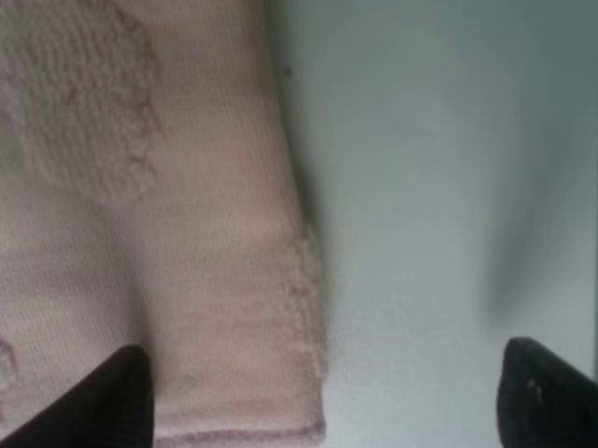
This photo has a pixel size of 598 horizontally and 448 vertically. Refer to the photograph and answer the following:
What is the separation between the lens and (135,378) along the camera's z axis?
4.04 inches

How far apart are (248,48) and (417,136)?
3.8cm

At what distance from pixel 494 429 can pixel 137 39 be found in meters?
0.12

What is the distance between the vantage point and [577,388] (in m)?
0.09

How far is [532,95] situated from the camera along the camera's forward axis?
0.12 meters

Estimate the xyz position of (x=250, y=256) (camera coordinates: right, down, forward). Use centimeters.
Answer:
(-1.0, 0.7, 12.1)

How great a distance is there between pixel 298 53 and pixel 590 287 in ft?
0.27

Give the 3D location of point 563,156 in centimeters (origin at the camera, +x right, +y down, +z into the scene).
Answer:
(5.5, -1.4, 11.9)

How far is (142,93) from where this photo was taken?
4.34 inches

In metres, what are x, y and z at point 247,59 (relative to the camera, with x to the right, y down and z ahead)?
(-0.010, -0.031, 0.108)

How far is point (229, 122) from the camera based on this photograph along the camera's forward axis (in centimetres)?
11.1

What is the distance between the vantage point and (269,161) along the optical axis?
0.12 m

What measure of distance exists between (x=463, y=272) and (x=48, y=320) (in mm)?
91

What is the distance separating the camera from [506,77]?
0.373 ft

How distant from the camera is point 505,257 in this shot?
12.5cm

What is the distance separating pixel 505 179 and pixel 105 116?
8.2cm

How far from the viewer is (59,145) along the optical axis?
11.3cm

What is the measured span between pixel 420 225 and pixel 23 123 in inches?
3.27
